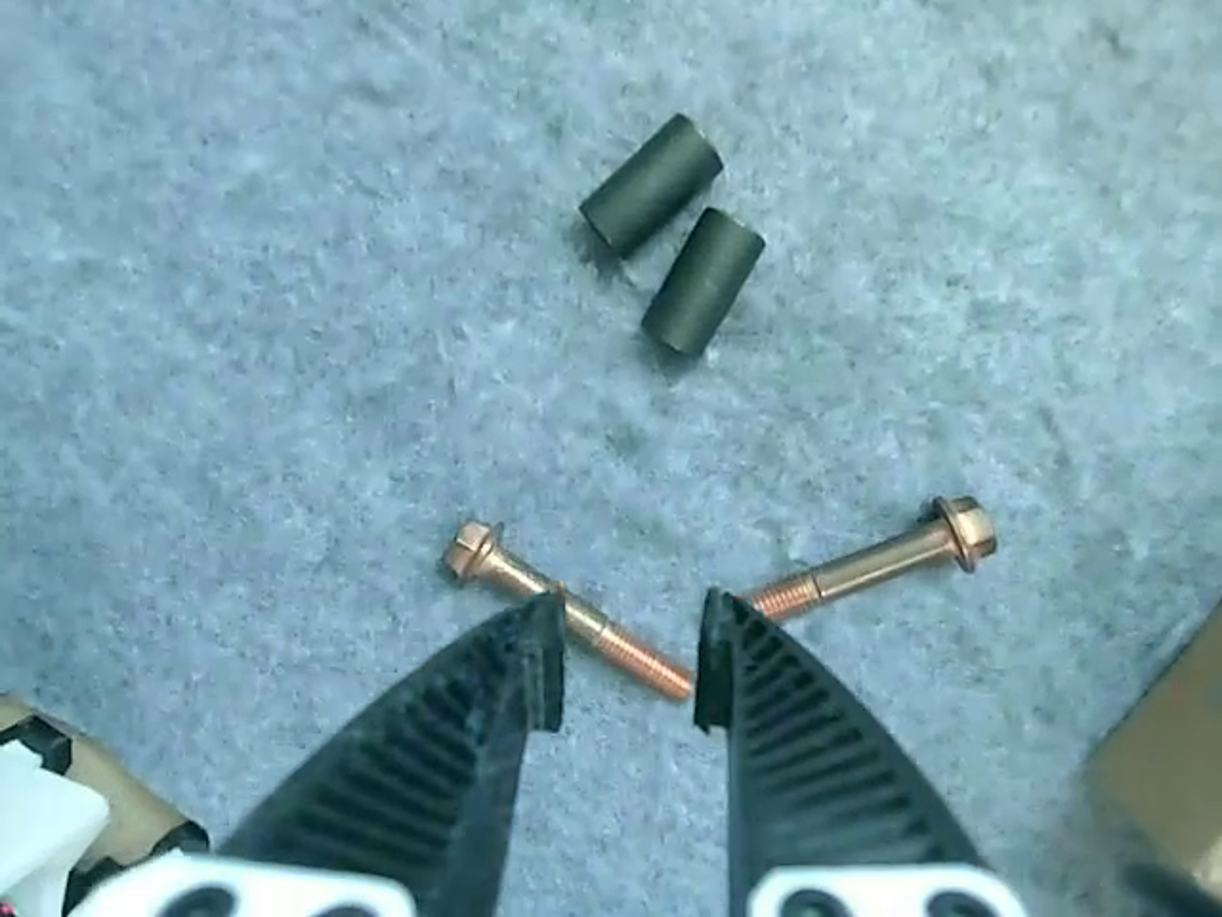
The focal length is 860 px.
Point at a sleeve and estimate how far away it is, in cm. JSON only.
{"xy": [650, 186], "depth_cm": 20.9}
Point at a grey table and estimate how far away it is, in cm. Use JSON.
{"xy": [231, 287], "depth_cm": 23.3}
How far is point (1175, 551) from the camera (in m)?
0.224
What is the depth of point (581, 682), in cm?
23.7
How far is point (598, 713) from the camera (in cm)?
23.7
